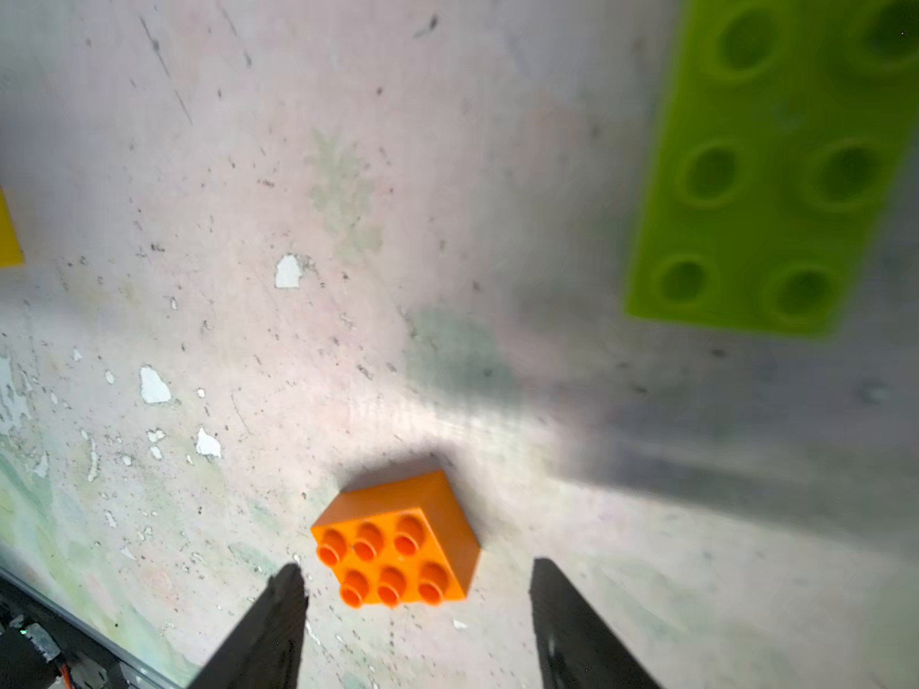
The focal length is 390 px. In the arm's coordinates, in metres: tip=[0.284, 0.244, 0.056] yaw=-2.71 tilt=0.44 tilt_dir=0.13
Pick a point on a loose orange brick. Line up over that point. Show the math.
Loose orange brick: pixel (396, 539)
Spot straight below the gripper: (445, 505)
Offset right in the image ≈ -0.012 m
Offset up in the image ≈ -0.010 m
Image right, in the arm's axes = (cos(yaw), sin(yaw)) = (cos(-2.71), sin(-2.71)) = (-0.908, -0.418)
Image up, in the arm's axes = (-sin(yaw), cos(yaw)) = (0.418, -0.908)
Move = offset right * image right + offset up * image up = -0.012 * (-0.908, -0.418) + (-0.010) * (0.418, -0.908) = (0.007, 0.014) m
Goal = tip + move = (0.284, 0.244) + (0.007, 0.014) = (0.291, 0.258) m
Distance to move = sqrt(0.007^2 + 0.014^2) = 0.016 m
Lined up before moving (within 0.02 m)? 0.016 < 0.02, so yes
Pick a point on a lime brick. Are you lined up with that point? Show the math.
Lime brick: pixel (782, 167)
Spot straight below the gripper: (445, 505)
Offset right in the image ≈ 0.055 m
Offset up in the image ≈ 0.085 m
Image right, in the arm's axes = (cos(yaw), sin(yaw)) = (cos(-2.71), sin(-2.71)) = (-0.908, -0.418)
Image up, in the arm's axes = (-sin(yaw), cos(yaw)) = (0.418, -0.908)
Move = offset right * image right + offset up * image up = 0.055 * (-0.908, -0.418) + 0.085 * (0.418, -0.908) = (-0.014, -0.100) m
Goal = tip + move = (0.284, 0.244) + (-0.014, -0.100) = (0.270, 0.144) m
Distance to move = sqrt((-0.014)^2 + (-0.100)^2) = 0.101 m
Lined up (within 0.02 m)? 0.101 >= 0.02, so no
